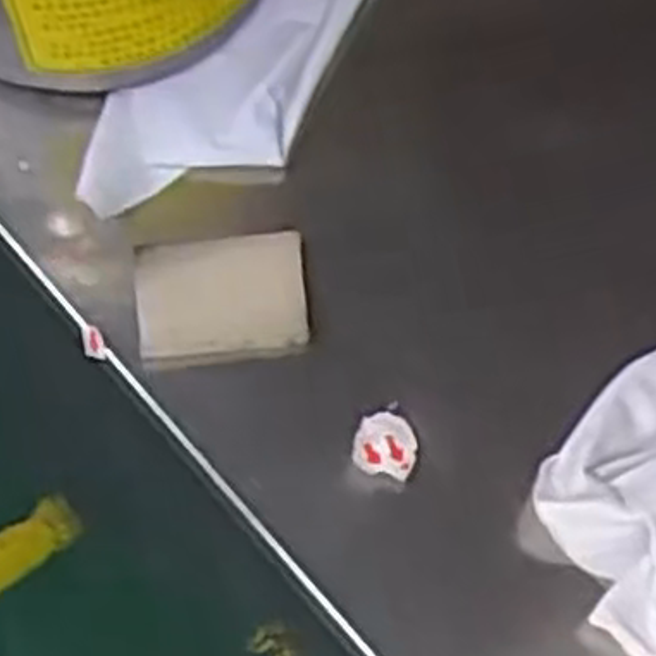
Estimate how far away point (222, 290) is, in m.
0.412
